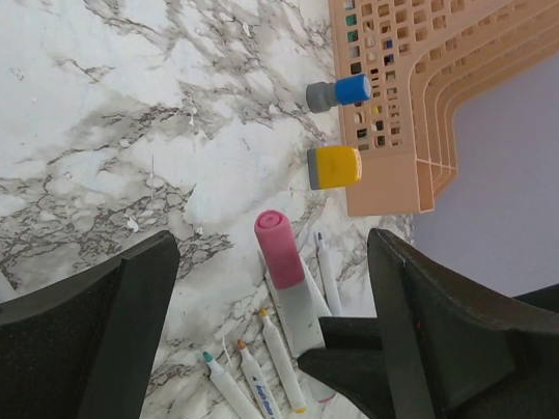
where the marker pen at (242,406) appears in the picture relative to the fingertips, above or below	Below
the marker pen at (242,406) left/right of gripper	Left
